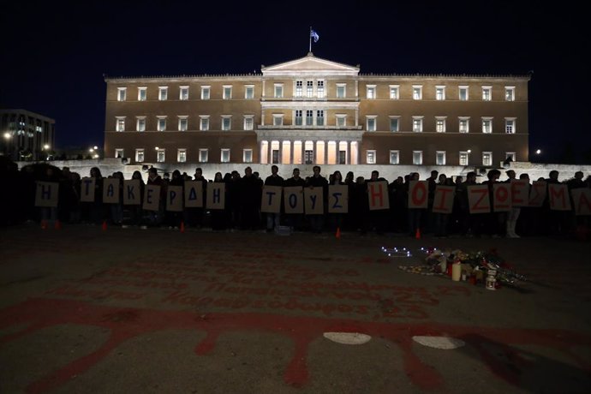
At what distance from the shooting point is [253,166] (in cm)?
3759

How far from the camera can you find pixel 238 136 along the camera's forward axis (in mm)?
53719

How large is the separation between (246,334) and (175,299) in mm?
1488

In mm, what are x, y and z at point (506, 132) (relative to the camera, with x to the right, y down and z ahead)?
(28978, -8876, 51531)

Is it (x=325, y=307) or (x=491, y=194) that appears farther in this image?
(x=491, y=194)

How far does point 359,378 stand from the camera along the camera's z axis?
2881 millimetres

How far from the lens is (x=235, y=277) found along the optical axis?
5930 mm

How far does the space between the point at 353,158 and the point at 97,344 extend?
49.3 meters

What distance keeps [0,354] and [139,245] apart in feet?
18.3

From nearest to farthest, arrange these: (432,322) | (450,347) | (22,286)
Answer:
(450,347), (432,322), (22,286)

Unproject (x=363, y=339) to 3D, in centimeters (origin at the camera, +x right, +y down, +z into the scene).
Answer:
(65, 137, 360)

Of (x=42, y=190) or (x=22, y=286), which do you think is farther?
(x=42, y=190)

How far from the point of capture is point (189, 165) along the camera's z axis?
39.9m

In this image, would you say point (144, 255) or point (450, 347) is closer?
point (450, 347)

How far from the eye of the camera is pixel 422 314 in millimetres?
4324

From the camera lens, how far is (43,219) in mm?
12281

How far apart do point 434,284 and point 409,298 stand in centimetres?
94

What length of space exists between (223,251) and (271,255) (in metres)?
1.16

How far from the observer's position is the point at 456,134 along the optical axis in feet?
171

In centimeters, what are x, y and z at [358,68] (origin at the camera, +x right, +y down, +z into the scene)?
(868, -1766, 5178)

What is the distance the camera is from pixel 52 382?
2768mm

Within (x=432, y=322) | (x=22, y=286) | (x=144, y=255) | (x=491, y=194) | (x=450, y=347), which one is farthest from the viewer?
(x=491, y=194)

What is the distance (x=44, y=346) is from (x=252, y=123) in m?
51.9
